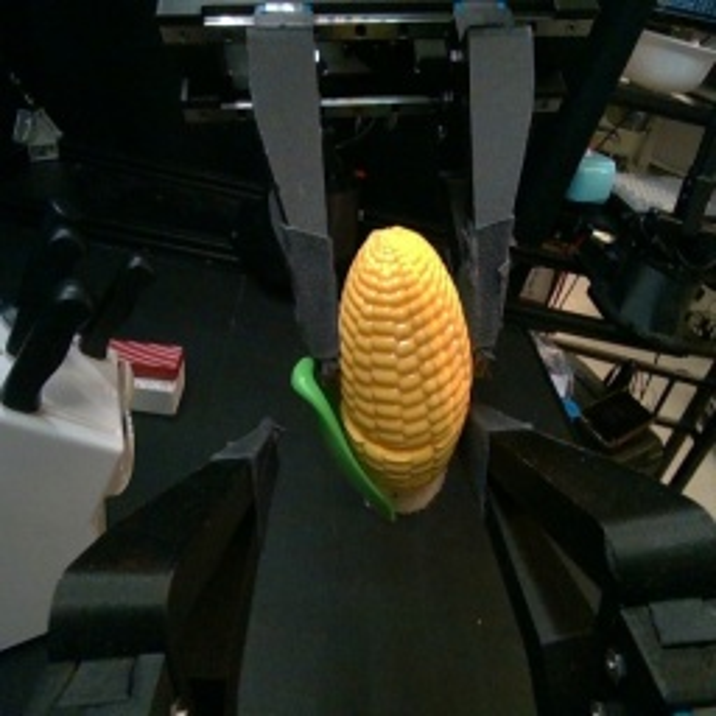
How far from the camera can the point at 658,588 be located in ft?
0.234

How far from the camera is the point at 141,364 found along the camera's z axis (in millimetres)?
333

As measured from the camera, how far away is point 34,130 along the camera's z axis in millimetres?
562

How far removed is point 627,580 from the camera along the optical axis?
0.233 ft

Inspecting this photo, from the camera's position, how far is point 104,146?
1.908 ft

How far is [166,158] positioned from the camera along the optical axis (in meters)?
0.584

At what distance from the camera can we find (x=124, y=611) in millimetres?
69

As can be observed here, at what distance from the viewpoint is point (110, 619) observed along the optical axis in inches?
2.72

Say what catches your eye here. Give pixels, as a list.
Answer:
- cob (404, 367)
